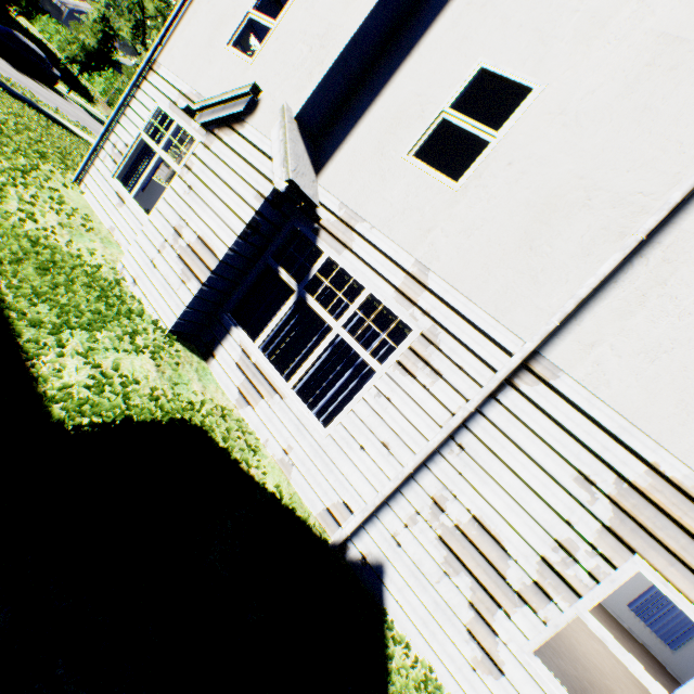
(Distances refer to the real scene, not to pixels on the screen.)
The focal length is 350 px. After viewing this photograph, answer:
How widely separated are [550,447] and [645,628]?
40.2ft

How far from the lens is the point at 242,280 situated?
19.3ft

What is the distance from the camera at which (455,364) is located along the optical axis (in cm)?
425

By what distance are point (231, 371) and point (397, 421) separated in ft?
9.46

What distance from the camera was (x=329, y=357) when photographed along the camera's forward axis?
17.6 feet

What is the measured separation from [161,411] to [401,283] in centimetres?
340

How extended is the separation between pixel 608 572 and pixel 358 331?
3838 mm

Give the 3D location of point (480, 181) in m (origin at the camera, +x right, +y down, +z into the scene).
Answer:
(1.71, -2.12, 4.44)

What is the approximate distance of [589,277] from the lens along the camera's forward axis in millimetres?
3807

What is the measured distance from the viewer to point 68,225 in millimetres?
6379

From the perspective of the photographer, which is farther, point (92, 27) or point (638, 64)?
point (92, 27)

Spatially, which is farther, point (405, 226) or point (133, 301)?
point (133, 301)

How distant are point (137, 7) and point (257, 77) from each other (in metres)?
40.9

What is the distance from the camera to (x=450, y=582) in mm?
3947

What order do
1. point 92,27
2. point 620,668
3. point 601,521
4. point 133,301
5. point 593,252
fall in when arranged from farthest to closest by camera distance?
point 92,27 > point 620,668 > point 133,301 > point 593,252 > point 601,521

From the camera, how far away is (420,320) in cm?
452

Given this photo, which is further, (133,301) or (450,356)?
(133,301)

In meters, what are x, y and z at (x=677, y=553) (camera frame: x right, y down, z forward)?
(3.06, 1.91, 3.21)

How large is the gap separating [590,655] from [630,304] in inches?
322

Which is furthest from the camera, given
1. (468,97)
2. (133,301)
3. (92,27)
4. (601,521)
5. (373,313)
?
(92,27)

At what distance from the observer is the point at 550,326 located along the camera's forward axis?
12.4ft

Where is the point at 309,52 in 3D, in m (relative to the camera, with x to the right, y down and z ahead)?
(-0.56, -4.37, 5.15)

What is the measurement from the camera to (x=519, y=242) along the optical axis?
415 cm
